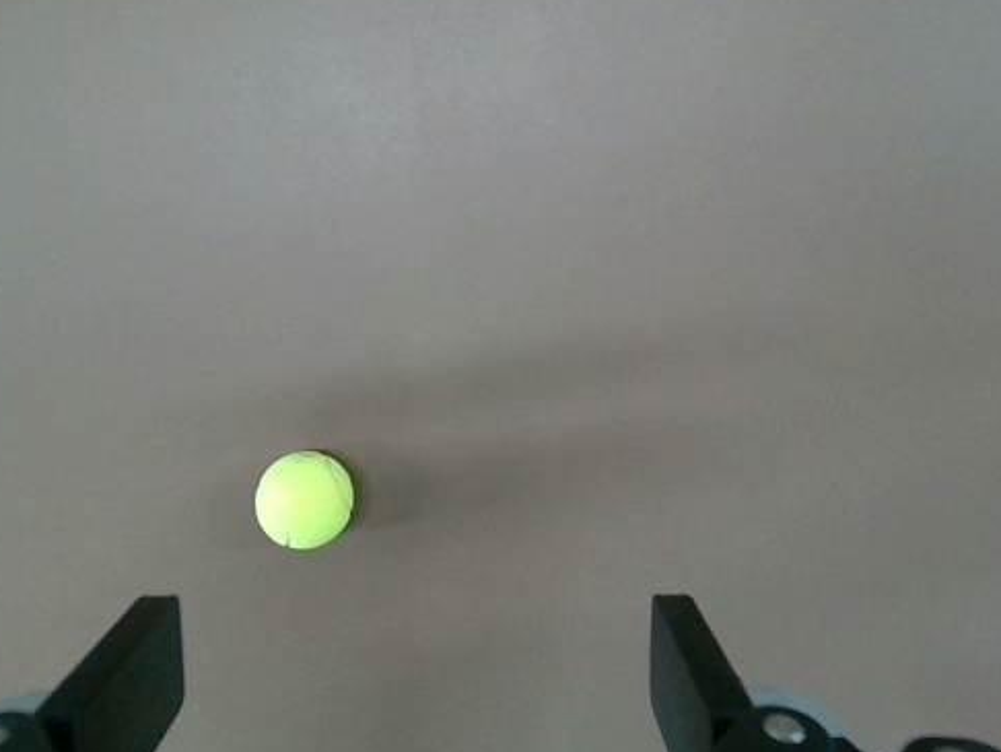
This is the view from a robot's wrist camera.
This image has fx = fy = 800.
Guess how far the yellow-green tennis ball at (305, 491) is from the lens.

Somewhere near 0.535 metres.

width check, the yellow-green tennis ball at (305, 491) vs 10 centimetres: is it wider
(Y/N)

N

